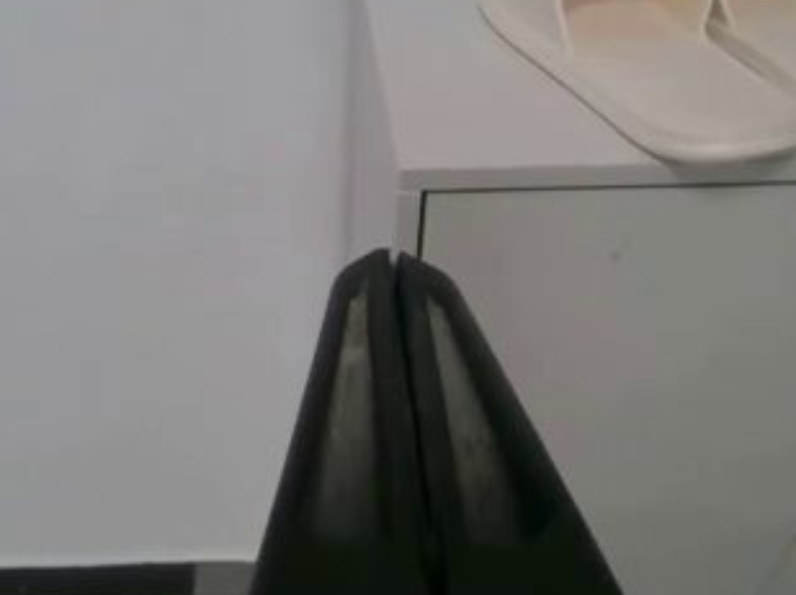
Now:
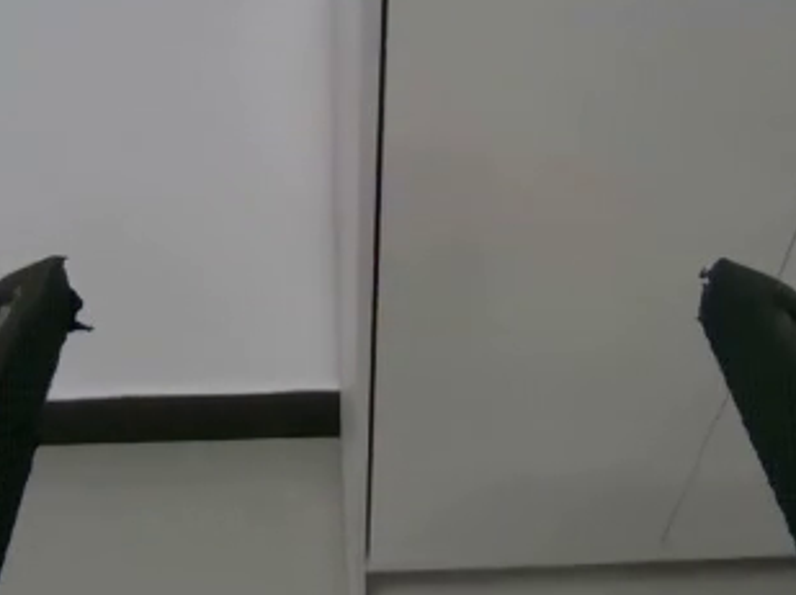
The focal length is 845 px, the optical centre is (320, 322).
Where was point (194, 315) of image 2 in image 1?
[209, 498]
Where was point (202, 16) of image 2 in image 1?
[223, 267]
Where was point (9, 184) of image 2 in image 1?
[35, 397]
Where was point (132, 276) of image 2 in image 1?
[151, 468]
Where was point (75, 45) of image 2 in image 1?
[102, 289]
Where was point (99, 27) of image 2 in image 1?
[125, 275]
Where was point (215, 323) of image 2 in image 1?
[228, 503]
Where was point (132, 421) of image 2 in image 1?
[147, 581]
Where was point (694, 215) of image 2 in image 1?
[685, 553]
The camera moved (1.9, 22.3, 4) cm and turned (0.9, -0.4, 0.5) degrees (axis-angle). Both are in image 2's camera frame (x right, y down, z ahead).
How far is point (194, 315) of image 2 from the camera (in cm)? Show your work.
Same point in image 1: (209, 498)
Lens distortion: small
With the camera's turn undone = (209, 498) rotated by (-0.9, 0.4, -0.5) degrees = (216, 513)
Disparity in y = 513 - 315 = 198 px
Pixels from centre = 513 - 322 = 191 px
Depth = (focal length × move down - pixels from centre × move ahead) / disparity = (845 × 22.3 - 191 × 4) / 198 = (18843.5 - 764) / 198 = 18079.5 / 198 = 91.3 cm
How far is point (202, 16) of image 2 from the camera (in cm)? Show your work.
Same point in image 1: (223, 267)
Lens distortion: small
With the camera's turn undone = (223, 267) rotated by (-0.9, 0.4, -0.5) degrees = (229, 281)
Disparity in y = 281 - 16 = 265 px
Pixels from centre = 281 - 322 = -41 px
Depth = (focal length × move down - pixels from centre × move ahead) / disparity = (845 × 22.3 - (-41) × 4) / 265 = (18843.5 - (-164)) / 265 = 19007.5 / 265 = 71.7 cm
